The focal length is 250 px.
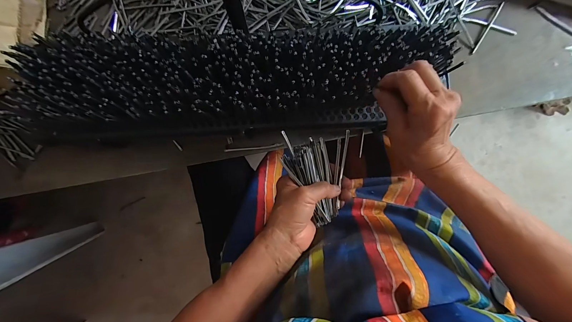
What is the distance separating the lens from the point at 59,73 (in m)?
0.325

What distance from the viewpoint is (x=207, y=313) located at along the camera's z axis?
0.281 meters

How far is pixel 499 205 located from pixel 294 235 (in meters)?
0.225

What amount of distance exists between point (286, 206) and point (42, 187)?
45.0 cm

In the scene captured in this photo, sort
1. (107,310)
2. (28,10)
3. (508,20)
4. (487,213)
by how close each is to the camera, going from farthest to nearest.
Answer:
(107,310) → (508,20) → (28,10) → (487,213)

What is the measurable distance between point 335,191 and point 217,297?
188 mm

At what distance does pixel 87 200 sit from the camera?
1.046m

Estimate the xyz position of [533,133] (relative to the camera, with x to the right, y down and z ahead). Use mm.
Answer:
(964, -107, 976)

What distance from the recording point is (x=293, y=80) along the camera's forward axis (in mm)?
325

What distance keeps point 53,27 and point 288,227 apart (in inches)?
21.50

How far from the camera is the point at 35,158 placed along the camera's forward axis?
43.7 cm

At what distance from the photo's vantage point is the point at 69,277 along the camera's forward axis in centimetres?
101.9

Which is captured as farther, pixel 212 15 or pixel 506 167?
pixel 506 167

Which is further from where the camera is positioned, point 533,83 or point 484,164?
point 484,164

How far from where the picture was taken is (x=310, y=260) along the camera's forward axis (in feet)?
0.983

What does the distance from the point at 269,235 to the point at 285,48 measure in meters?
0.238

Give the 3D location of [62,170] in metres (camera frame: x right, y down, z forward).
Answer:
(-0.383, 0.017, 0.429)

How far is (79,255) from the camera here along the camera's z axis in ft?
3.393

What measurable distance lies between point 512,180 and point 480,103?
0.746 m

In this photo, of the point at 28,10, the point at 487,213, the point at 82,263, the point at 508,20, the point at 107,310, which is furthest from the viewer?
the point at 82,263

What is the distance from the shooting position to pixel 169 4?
44.2cm

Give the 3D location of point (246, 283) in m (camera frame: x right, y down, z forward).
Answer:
(-0.045, 0.142, 0.289)

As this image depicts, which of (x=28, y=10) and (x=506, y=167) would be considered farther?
(x=506, y=167)
